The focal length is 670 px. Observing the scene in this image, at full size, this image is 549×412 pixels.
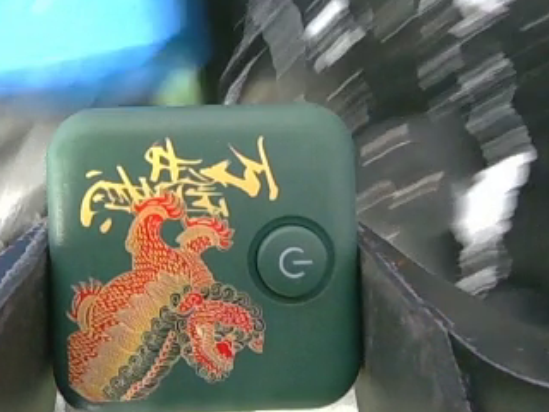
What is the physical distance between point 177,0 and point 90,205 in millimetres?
90

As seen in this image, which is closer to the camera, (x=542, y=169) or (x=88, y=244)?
(x=88, y=244)

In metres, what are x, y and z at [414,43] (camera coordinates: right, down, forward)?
(0.048, -0.056, 0.234)

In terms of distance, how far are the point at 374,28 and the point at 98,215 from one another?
15.5cm

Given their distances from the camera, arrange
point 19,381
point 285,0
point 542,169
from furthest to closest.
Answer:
point 285,0 > point 542,169 > point 19,381

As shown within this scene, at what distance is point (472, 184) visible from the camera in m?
0.234

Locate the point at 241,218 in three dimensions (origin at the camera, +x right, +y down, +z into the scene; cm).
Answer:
(-0.6, 0.2, 11.8)

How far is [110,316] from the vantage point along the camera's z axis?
0.116 meters

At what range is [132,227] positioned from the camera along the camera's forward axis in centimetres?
11.6

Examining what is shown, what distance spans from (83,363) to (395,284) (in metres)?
0.055

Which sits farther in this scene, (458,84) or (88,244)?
(458,84)

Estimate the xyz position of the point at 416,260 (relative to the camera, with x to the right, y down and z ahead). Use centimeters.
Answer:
(4.9, 1.9, 24.4)

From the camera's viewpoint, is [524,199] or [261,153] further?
[524,199]

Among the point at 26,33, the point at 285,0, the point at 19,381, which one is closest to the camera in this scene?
the point at 19,381

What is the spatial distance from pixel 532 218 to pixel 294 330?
135 millimetres

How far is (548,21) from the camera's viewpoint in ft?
0.718

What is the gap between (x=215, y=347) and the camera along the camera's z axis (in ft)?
0.391

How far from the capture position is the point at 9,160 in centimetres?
22.9

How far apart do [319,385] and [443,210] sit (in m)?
0.129

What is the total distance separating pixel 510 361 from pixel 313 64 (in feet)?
0.605

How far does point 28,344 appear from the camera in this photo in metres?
0.111

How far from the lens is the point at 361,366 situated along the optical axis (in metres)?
0.134

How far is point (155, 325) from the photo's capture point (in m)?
0.117
